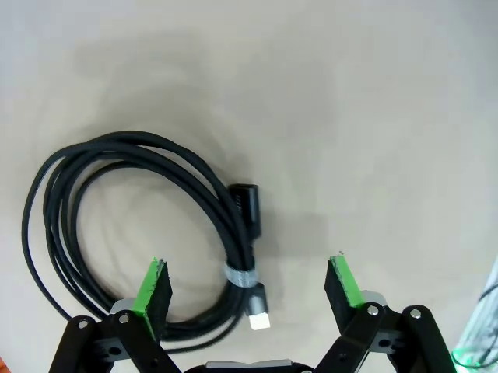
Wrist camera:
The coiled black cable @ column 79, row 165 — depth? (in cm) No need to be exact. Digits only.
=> 15
